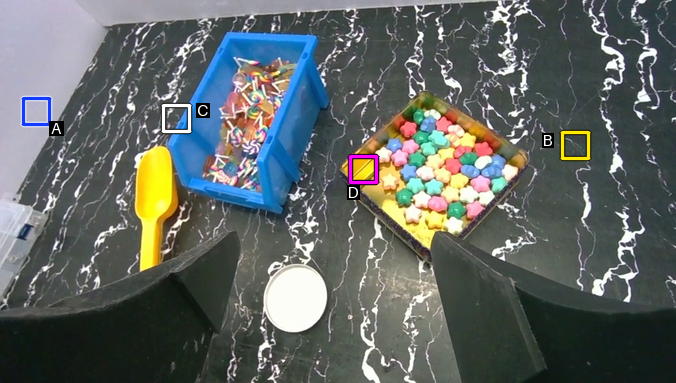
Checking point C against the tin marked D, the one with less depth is the tin marked D.
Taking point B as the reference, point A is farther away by 26.8 centimetres.
